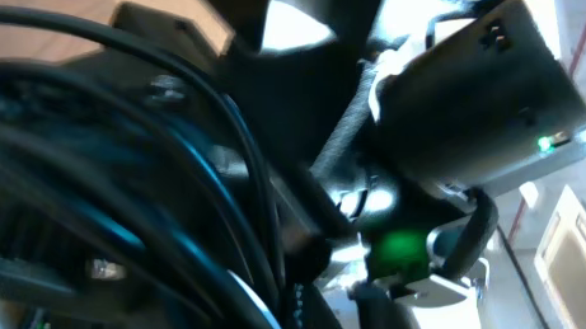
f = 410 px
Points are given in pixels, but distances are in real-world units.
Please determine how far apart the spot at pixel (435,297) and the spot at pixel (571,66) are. 377.7 centimetres
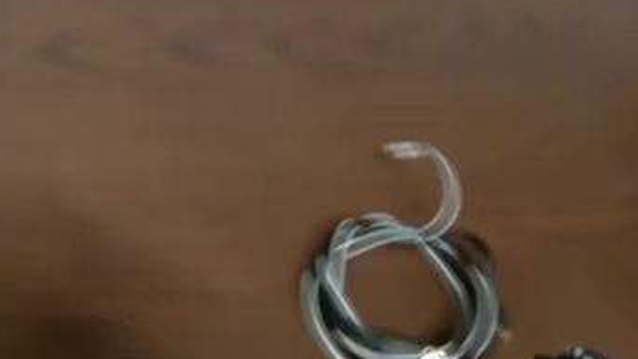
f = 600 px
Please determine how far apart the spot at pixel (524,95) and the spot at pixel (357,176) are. 23.8 centimetres
